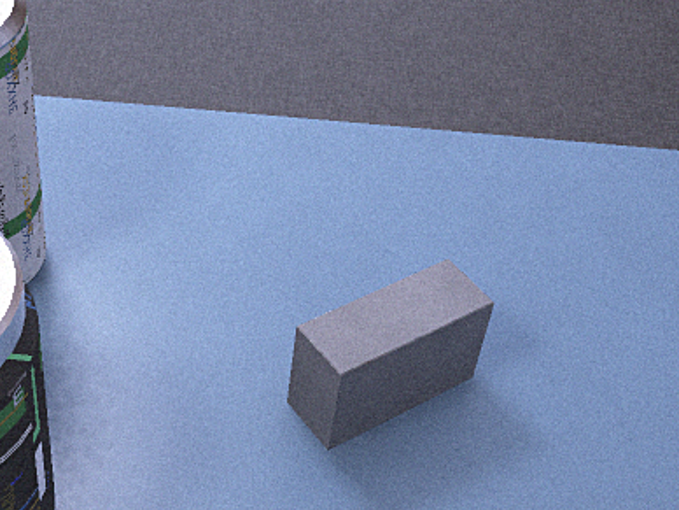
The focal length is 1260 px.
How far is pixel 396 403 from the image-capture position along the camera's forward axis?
1.555 ft

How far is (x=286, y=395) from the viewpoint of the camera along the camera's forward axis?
0.482 metres

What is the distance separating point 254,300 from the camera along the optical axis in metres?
0.517

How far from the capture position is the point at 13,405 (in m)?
0.355

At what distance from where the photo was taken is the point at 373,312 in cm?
45.9

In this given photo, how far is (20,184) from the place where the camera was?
0.470 metres

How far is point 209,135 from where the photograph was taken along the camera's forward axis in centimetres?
59.2

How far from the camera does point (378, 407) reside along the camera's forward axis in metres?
0.467

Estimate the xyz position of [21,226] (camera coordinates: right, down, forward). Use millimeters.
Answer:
(-122, -11, 482)

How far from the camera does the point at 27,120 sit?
459 mm
